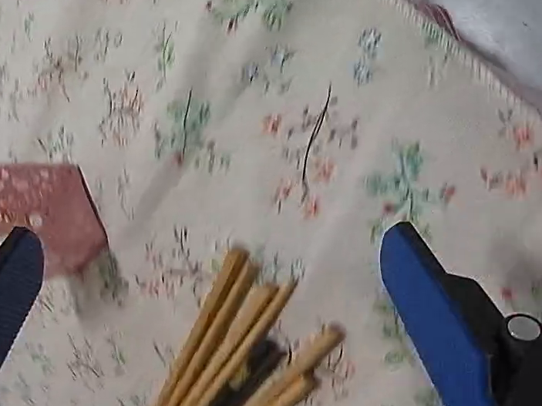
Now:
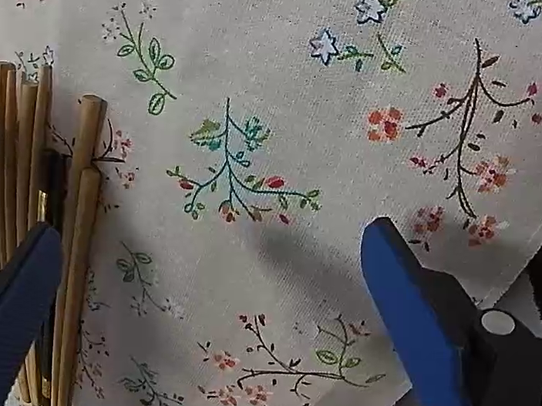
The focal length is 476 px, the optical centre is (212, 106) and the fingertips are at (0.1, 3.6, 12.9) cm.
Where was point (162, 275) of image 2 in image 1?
out of view
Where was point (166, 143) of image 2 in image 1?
[388, 386]
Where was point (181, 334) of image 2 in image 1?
out of view
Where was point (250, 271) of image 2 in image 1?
out of view
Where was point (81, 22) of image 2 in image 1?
[348, 266]
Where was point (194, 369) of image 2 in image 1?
out of view
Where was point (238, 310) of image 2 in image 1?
out of view
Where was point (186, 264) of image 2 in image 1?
out of view
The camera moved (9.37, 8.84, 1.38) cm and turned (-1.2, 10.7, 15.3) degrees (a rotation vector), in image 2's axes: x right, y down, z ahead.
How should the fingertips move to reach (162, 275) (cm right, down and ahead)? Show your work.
In image 1: out of view, so can't triangulate
Depth ≈ 18.8 cm
Right of the camera ≈ -2.1 cm
Down from the camera ≈ 7.0 cm
Offset = (right, down, depth) - fingertips = (-2.1, 7.0, 18.8) - (0.1, 3.6, 12.9) = (-2.2, 3.4, 5.9) cm
Between the fingers? no
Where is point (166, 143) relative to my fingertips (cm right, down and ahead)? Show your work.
In image 1: (388, 386)
Lens distortion: too large to triangulate
Depth ≈ 17.9 cm
Right of the camera = (x - centre x) * depth / focal length = (166 - 212) * 17.9 / 476 = -1.7 cm
Down from the camera = (y - centre y) * depth / focal length = (143 - 106) * 17.9 / 476 = 1.4 cm
Offset = (right, down, depth) - fingertips = (-1.7, 1.4, 17.9) - (0.1, 3.6, 12.9) = (-1.8, -2.2, 5.0) cm
Between the fingers? no
